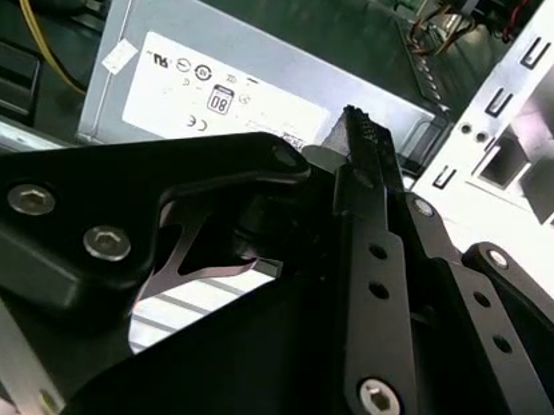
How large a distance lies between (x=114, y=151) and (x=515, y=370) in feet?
0.247

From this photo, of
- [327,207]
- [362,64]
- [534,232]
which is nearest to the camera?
[327,207]

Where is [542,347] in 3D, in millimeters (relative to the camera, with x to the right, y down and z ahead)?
(51, 27, 99)

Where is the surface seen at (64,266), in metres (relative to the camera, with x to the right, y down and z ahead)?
(-0.027, 0.008, 0.071)

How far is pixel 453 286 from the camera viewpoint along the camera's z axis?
0.308ft

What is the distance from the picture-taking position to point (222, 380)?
0.231 ft

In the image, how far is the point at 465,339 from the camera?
0.274 ft

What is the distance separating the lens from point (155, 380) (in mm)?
67

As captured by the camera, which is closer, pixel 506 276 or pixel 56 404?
pixel 56 404

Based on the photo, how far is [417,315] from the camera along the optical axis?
9.7 cm

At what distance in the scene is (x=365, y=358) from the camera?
6.9 centimetres

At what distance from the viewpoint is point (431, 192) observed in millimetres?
218

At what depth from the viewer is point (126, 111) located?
22.6 centimetres

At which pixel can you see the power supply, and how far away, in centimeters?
[252,35], 20.2 centimeters

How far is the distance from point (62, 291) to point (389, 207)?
0.252ft

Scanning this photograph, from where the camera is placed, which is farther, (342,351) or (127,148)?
(127,148)

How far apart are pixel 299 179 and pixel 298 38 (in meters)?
0.111

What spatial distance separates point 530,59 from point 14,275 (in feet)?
0.577
